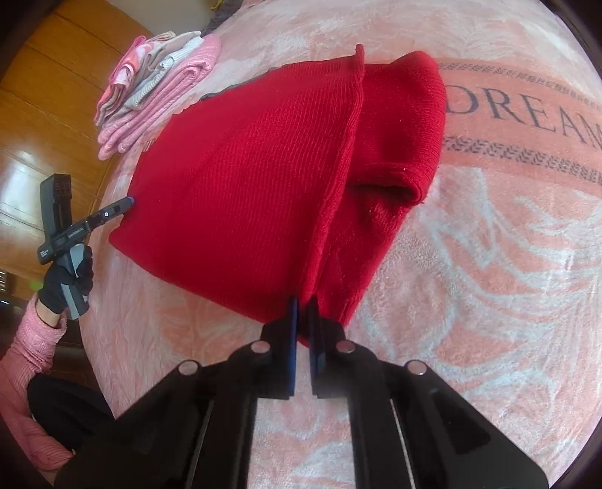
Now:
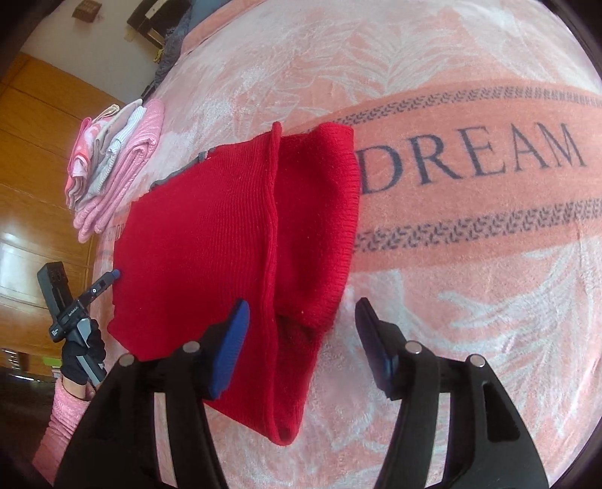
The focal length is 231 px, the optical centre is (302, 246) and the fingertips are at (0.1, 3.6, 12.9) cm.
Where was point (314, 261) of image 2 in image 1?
[410, 138]
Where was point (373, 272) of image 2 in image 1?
[459, 166]
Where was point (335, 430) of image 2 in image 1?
[400, 346]
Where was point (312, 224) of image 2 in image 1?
[405, 113]
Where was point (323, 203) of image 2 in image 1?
[416, 100]
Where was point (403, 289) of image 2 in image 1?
[486, 185]
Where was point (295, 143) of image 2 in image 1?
[380, 66]
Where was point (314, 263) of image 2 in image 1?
[410, 139]
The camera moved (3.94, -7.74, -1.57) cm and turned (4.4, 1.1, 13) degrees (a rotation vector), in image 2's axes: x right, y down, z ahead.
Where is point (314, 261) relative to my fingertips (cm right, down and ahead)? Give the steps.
Same point in image 1: (410, 138)
Lens distortion: too large to triangulate
Estimated depth: about 13.8 cm
Right of the camera = (x - centre x) * depth / focal length = (314 - 302) * 13.8 / 231 = 0.7 cm
Down from the camera = (y - centre y) * depth / focal length = (261 - 246) * 13.8 / 231 = 0.9 cm
From the fingertips = (right, down, depth) - fingertips = (0.7, 0.9, 13.8) - (0.1, 3.6, 12.9) = (0.6, -2.7, 0.9) cm
If I closed now, would that point be between the fingertips? no
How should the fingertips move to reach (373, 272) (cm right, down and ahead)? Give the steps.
Same point in image 1: (459, 166)
Lens distortion: too large to triangulate
Estimated depth: about 13.6 cm
Right of the camera: about 4.4 cm
Down from the camera: about 1.6 cm
From the fingertips = (right, down, depth) - fingertips = (4.4, 1.6, 13.6) - (0.1, 3.6, 12.9) = (4.3, -2.0, 0.7) cm
If I closed now, would that point be between the fingertips? no
